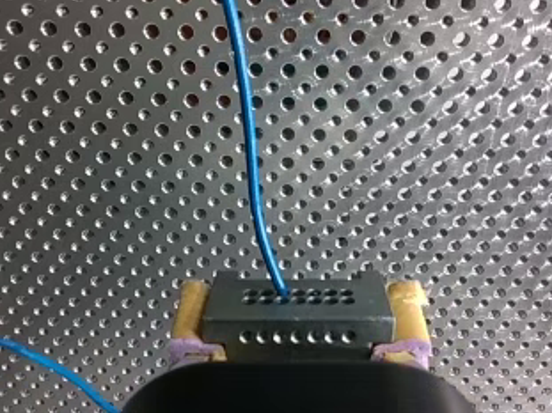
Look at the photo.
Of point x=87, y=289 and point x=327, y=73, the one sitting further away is point x=87, y=289.
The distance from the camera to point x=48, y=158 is 35.8 cm.
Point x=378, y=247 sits 37.7 cm from the camera.
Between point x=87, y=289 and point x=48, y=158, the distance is 10.9 cm.
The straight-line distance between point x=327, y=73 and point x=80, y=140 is 16.3 cm.
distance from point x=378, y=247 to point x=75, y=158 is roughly 21.5 cm
